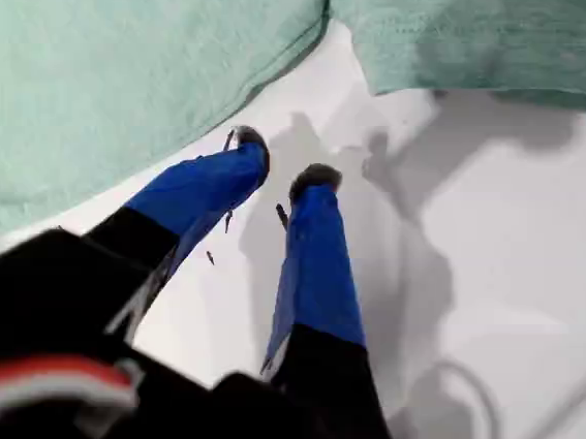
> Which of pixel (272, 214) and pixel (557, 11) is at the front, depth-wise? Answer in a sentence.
Of pixel (272, 214) and pixel (557, 11), the camera is closer to pixel (557, 11).
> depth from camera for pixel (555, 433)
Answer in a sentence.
The camera is separated from pixel (555, 433) by 182 millimetres.
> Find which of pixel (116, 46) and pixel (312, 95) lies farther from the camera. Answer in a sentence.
Between pixel (312, 95) and pixel (116, 46), the one that lies farther from the camera is pixel (116, 46).
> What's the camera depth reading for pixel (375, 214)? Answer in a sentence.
The distance from the camera to pixel (375, 214) is 193 millimetres.
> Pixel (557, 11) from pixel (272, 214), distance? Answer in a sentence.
Between pixel (557, 11) and pixel (272, 214), the distance is 122 millimetres.
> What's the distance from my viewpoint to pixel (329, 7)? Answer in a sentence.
From the lens, pixel (329, 7) is about 189 millimetres away.
